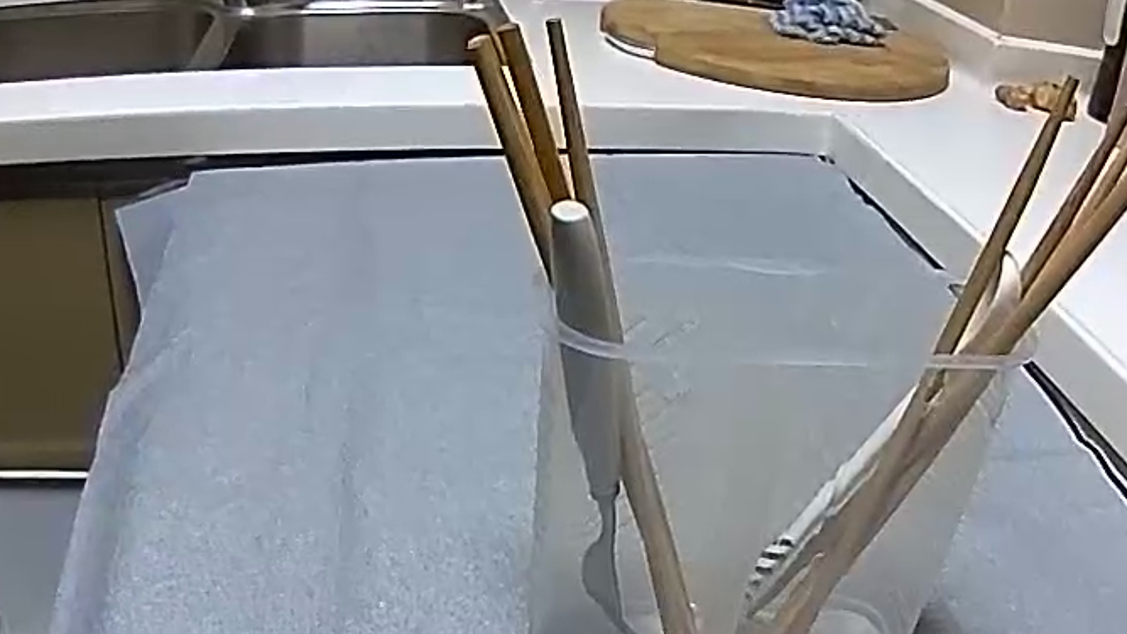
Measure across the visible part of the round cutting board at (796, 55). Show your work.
Actual span ≈ 33.4 cm
Edges: (602, 22), (949, 81)
Span in the image = sqrt((949 - 602)^2 + (81 - 22)^2) = 352 px
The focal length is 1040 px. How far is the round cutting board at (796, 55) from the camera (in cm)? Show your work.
Depth = focal length * actual span / span in the image = 1040 * 33.4 / 352 = 98.7 cm
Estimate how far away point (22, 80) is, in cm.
101.8
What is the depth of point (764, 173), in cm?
79.0
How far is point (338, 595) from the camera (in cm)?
39.2
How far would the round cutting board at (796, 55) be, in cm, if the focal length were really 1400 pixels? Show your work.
Depth = focal length * actual span / span in the image = 1400 * 33.4 / 352 = 132.8 cm
